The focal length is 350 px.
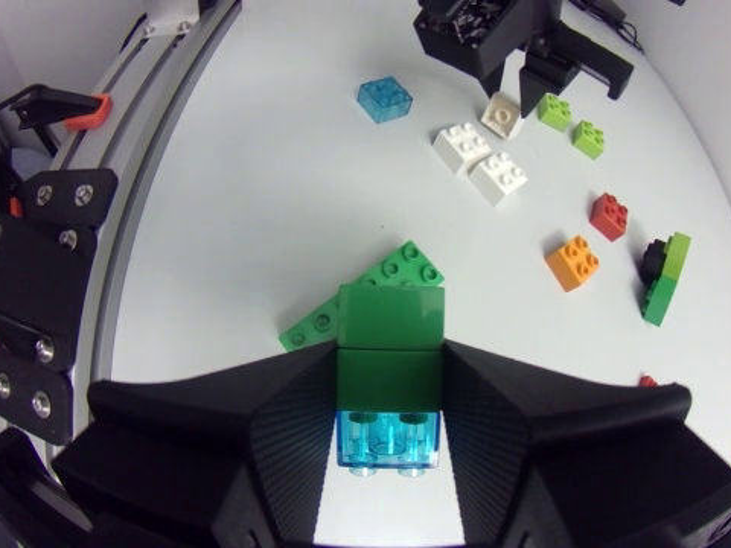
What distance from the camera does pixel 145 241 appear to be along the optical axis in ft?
0.635

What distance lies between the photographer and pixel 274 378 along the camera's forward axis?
0.204 feet

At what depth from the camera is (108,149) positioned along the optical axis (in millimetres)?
170

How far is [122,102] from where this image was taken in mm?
183

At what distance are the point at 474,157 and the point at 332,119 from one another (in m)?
0.113

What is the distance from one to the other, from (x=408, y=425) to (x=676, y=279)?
0.954 ft

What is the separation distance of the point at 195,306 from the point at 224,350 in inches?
1.25

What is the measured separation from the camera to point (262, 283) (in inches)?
7.82

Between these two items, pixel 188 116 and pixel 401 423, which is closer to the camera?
pixel 401 423

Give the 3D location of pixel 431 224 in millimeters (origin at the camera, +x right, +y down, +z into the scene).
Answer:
(45, -34, 232)

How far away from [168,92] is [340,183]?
0.497ft

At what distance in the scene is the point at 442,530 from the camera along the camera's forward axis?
0.162 meters

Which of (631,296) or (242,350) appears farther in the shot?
(631,296)

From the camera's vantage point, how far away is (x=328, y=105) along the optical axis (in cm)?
25.6

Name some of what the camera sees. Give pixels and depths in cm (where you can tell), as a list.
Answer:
- green brick (395, 343): 9.9 cm
- clear blue brick (387, 436)

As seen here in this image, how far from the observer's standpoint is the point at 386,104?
24.2 centimetres

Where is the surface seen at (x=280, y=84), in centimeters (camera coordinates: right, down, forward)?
(-7.5, -15.9, 25.7)

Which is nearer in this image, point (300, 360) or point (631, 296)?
point (300, 360)
